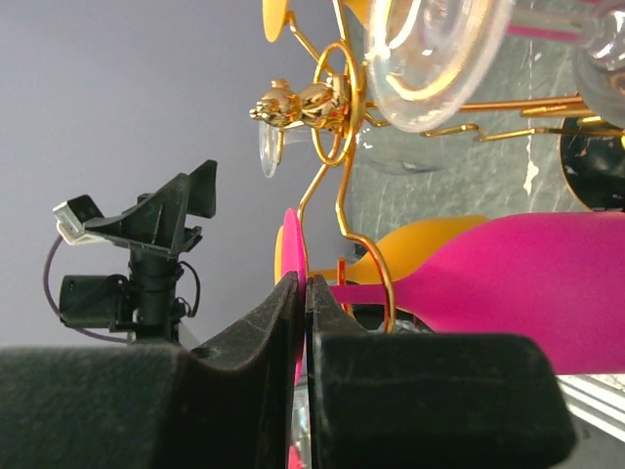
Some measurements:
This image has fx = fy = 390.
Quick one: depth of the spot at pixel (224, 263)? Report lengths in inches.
34.0 inches.
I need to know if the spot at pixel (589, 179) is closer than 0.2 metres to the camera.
no
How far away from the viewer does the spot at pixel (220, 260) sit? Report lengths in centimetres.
The spot at pixel (220, 260) sits about 85.9 centimetres away.
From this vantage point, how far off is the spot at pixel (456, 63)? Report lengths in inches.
About 4.1 inches.
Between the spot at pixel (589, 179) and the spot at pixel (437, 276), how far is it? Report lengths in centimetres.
Roughly 27.2 centimetres.
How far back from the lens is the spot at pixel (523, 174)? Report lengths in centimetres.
I'd say 44.3 centimetres.
